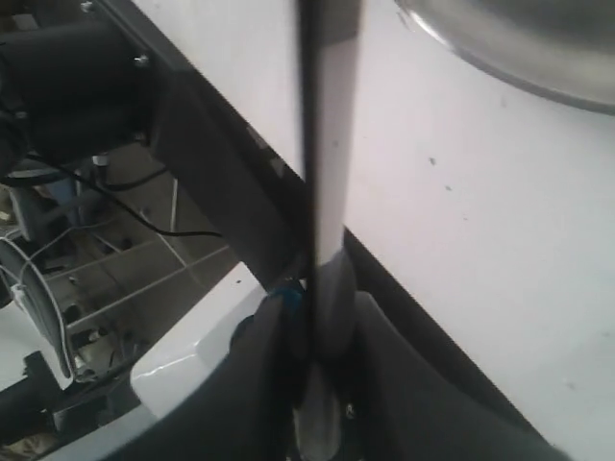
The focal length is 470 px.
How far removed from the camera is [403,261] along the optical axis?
258mm

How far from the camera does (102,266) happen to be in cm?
341.2

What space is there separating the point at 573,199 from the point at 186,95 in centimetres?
25.6

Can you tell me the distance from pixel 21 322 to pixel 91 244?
1504mm

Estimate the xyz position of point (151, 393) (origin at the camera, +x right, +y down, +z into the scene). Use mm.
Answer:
(-179, 212, 551)

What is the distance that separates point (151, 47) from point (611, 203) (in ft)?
0.976

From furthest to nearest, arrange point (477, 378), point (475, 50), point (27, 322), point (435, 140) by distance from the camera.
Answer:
point (27, 322) → point (477, 378) → point (435, 140) → point (475, 50)

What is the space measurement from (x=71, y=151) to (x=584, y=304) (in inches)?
13.31

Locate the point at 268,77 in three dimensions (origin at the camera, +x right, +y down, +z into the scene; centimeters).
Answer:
(-2.2, -7.9, 28.2)

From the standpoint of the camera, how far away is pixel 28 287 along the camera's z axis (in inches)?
65.55

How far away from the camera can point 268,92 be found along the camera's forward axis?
0.287 metres

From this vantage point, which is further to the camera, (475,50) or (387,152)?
(387,152)

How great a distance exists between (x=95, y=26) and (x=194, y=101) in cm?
9.4

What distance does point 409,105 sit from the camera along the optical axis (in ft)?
0.714

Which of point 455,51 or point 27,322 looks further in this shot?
point 27,322

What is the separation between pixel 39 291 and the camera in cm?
164.9

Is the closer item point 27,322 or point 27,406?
point 27,406

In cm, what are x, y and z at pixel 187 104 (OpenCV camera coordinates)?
(-8.6, -7.7, 34.4)

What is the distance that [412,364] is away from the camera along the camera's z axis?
0.079 metres

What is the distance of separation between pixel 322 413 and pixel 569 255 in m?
0.136

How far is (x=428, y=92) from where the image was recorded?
208mm

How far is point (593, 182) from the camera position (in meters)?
0.174

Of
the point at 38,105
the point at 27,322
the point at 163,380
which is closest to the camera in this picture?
the point at 38,105
